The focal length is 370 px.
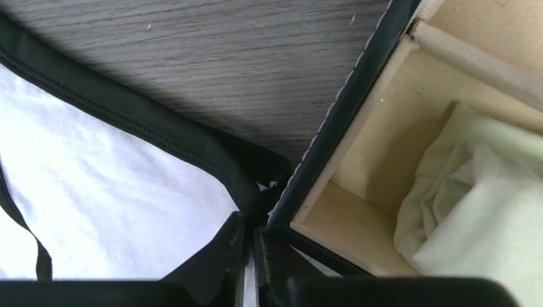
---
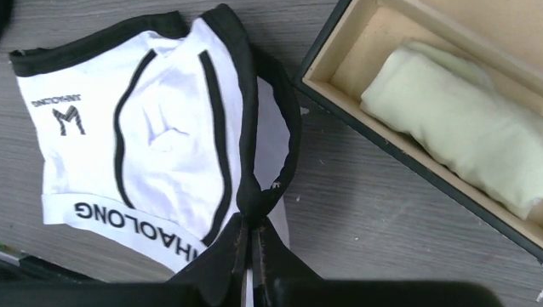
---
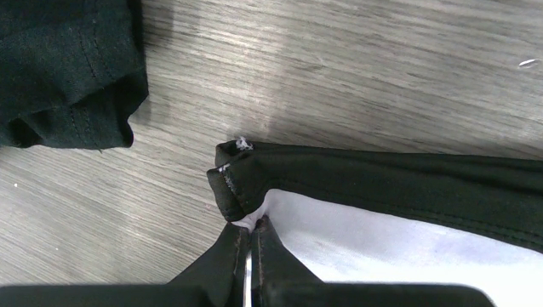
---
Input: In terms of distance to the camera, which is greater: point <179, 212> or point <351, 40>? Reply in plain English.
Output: Of point <179, 212> and point <351, 40>, the one sitting further away is point <179, 212>.
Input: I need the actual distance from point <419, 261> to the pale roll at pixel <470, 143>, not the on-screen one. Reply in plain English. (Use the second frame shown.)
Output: The Euclidean distance from point <419, 261> to the pale roll at pixel <470, 143> measures 9.9 cm.
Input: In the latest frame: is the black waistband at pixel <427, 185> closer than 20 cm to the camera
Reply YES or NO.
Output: YES
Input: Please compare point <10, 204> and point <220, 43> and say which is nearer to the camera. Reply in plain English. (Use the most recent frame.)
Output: Between point <10, 204> and point <220, 43>, the one more in the foreground is point <220, 43>.
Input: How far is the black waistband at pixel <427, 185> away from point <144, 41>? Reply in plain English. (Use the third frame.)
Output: Measured point to point, the black waistband at pixel <427, 185> and point <144, 41> are 11.1 cm apart.
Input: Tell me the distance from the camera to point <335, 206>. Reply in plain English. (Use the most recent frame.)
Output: The photo places point <335, 206> at a depth of 13.3 cm.
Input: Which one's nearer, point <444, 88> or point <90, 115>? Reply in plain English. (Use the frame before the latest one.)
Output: Between point <444, 88> and point <90, 115>, the one more in the foreground is point <444, 88>.
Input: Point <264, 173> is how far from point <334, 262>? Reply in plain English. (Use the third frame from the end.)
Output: The estimated distance from point <264, 173> to point <334, 262> is 5.5 cm.
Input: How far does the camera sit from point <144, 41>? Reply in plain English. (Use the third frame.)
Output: The depth of point <144, 41> is 13.6 cm.
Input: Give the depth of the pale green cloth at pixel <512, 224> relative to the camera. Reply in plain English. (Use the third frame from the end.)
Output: From the lens, the pale green cloth at pixel <512, 224> is about 8.6 cm away.
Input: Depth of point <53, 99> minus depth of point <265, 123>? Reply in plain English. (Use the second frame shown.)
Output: Point <53, 99> is farther from the camera than point <265, 123> by 11.9 cm.
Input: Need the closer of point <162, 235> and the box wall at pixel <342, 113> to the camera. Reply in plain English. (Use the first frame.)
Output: When point <162, 235> and the box wall at pixel <342, 113> are compared by distance to the camera, the closer is the box wall at pixel <342, 113>.
